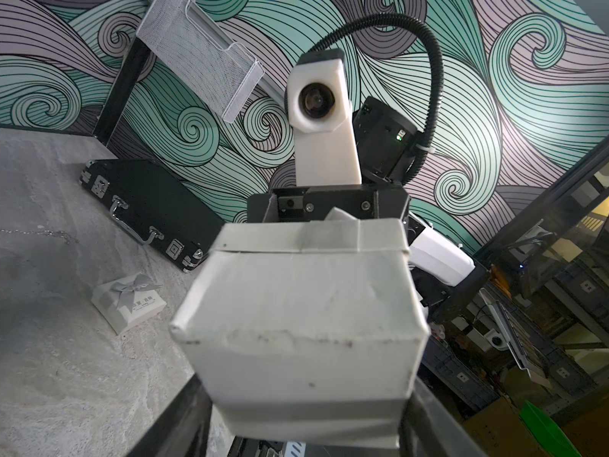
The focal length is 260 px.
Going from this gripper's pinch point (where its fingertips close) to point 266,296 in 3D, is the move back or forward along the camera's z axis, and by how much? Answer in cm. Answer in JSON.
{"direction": "back", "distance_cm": 2.5}

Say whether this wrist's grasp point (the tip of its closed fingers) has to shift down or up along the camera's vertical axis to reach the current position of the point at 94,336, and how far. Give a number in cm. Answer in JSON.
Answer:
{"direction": "down", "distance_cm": 9.3}

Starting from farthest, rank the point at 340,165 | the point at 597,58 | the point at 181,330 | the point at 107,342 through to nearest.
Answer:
the point at 597,58 > the point at 107,342 > the point at 340,165 > the point at 181,330

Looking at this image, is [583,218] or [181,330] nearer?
[181,330]

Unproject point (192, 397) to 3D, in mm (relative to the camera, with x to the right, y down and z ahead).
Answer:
(-34, 48, 77)

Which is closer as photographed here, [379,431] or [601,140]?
[379,431]

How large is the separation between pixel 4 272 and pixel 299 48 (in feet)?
2.248

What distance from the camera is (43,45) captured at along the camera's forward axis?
0.524m

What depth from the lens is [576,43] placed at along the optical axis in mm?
571

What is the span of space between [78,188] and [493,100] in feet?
3.101

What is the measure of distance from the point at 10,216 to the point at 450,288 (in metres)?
0.724

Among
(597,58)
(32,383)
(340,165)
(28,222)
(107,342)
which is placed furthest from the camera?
(597,58)

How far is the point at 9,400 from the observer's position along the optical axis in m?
0.261

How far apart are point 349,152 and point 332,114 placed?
0.087ft

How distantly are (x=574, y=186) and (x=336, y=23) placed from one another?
661mm

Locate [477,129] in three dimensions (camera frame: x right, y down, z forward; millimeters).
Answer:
(419, -223, 630)

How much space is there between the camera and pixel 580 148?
2.015 ft

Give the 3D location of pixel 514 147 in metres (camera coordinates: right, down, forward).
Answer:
(0.508, -0.182, 0.630)

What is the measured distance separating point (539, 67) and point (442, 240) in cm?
53.3

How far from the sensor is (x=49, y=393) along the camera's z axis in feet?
0.939

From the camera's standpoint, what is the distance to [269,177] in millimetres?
734

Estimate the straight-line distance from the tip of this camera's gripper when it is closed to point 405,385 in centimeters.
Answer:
4.0

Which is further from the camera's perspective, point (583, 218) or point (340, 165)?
point (583, 218)

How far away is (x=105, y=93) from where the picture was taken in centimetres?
70.5

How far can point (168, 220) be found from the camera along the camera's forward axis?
0.551 m

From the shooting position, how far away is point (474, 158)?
25.38 inches

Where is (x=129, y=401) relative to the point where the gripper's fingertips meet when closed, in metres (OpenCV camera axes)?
(-0.230, 0.163, 0.237)
